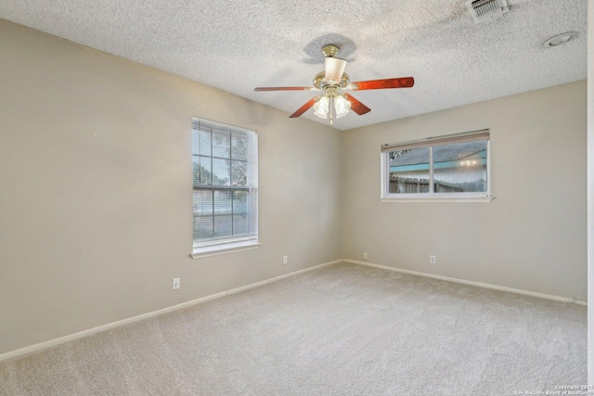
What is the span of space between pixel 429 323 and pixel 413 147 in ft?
8.71

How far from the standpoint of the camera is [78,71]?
2383 mm

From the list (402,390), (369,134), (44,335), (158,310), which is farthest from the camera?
(369,134)

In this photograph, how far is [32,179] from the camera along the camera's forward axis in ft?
7.10

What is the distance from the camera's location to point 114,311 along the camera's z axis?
2.54m

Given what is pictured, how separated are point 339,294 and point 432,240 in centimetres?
170

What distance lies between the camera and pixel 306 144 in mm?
4480

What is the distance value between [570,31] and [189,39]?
2.94m

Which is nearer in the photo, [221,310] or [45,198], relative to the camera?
[45,198]

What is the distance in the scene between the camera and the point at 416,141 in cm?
428

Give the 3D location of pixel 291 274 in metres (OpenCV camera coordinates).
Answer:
(-0.08, 1.14, 4.18)

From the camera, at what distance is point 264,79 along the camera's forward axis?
2984 millimetres

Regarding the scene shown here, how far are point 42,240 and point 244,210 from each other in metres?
1.98

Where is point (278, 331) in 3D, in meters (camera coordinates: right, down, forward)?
(-0.16, 1.17, 2.47)

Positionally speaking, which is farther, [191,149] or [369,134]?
[369,134]

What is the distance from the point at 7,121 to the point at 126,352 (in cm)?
192

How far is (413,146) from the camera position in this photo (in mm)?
4340

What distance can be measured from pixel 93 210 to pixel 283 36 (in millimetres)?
2164

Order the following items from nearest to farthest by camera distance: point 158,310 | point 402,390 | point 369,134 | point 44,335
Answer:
point 402,390 → point 44,335 → point 158,310 → point 369,134

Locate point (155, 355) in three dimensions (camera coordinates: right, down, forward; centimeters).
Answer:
(-105, 117, 209)

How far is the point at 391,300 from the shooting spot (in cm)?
320

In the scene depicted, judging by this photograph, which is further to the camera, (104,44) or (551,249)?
(551,249)

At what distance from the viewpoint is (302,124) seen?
4410 mm
